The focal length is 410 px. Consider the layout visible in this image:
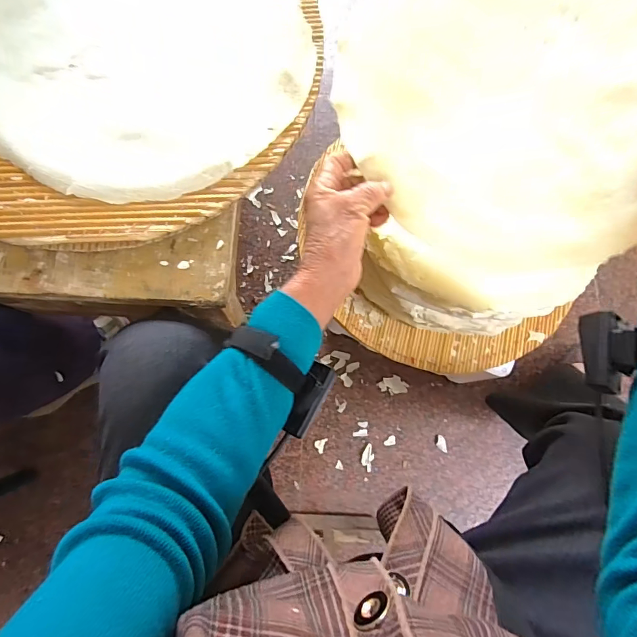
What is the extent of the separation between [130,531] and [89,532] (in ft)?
0.083

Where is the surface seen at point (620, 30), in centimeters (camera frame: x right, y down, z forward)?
(27.4, -26.3, 38.1)

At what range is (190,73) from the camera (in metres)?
0.408

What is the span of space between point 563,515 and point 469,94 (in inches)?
16.18

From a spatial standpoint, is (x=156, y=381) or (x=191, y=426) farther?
(x=156, y=381)

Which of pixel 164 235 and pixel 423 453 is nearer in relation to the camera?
pixel 164 235

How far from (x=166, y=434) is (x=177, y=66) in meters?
0.365

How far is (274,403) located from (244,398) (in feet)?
0.084

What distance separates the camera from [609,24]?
0.384 meters

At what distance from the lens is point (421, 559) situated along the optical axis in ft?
1.150

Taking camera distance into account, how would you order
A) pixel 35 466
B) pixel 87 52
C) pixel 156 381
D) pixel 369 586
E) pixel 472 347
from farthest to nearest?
pixel 35 466, pixel 472 347, pixel 87 52, pixel 156 381, pixel 369 586

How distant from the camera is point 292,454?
0.825m

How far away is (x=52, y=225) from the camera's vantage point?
360mm

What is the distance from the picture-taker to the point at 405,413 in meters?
0.855

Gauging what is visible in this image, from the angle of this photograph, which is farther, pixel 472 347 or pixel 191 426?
pixel 472 347

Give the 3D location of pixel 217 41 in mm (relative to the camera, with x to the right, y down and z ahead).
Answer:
(-107, -290, 414)

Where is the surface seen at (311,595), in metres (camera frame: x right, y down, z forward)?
(-0.005, 0.179, 0.273)

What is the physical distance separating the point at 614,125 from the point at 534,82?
80 mm

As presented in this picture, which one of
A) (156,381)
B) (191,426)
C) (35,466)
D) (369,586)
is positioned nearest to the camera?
(369,586)

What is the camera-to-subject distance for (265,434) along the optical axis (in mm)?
324

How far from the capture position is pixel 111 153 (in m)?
0.376

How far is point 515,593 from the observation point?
39.3 centimetres

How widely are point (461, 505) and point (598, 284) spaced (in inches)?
22.73
